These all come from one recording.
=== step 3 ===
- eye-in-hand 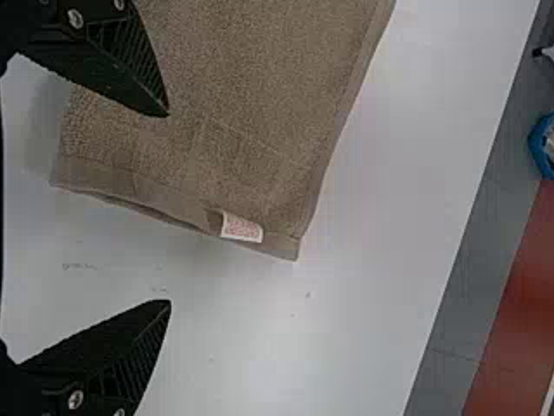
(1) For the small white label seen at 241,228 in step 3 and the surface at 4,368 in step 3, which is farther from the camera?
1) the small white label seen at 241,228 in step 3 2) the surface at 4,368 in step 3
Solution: 1) the small white label seen at 241,228 in step 3
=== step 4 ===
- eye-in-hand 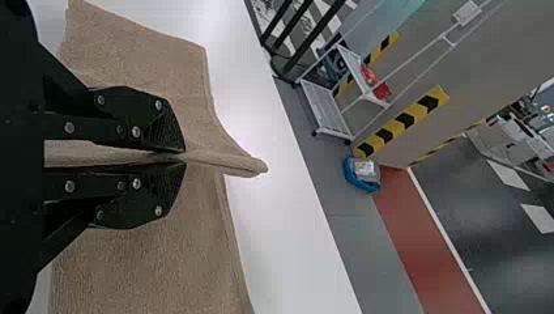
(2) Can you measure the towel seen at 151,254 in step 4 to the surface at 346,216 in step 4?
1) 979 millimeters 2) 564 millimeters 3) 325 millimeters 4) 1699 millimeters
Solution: 4) 1699 millimeters
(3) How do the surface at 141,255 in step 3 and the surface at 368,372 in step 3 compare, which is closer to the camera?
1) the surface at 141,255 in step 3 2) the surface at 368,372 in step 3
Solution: 1) the surface at 141,255 in step 3
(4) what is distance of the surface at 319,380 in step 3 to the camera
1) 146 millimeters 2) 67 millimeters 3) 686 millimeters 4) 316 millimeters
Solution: 4) 316 millimeters
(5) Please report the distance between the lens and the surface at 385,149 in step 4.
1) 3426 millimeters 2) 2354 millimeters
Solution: 2) 2354 millimeters
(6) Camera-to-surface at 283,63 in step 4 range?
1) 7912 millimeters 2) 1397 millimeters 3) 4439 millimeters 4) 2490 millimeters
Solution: 4) 2490 millimeters
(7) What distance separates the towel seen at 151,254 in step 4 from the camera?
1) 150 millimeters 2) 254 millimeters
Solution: 2) 254 millimeters
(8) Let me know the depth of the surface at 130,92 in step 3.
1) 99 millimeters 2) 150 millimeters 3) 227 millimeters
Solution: 2) 150 millimeters
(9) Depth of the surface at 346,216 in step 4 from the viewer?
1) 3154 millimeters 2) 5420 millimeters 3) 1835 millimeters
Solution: 3) 1835 millimeters
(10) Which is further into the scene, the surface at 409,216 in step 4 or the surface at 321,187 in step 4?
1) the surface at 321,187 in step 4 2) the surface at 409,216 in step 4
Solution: 2) the surface at 409,216 in step 4
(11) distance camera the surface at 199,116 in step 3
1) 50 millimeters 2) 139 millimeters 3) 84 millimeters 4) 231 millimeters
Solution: 4) 231 millimeters
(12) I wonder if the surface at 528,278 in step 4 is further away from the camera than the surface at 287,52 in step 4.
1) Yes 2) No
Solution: 1) Yes
